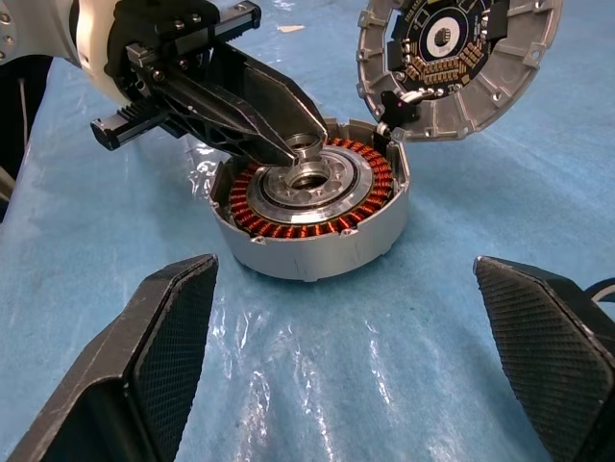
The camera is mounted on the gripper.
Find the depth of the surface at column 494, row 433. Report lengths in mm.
118 mm
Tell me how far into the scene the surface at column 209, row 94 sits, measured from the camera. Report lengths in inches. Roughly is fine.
6 in
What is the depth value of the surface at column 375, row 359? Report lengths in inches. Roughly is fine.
6 in
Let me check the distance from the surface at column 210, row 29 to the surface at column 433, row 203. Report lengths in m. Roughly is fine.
0.14 m
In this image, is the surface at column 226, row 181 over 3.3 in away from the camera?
Yes
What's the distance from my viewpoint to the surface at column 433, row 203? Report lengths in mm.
194 mm
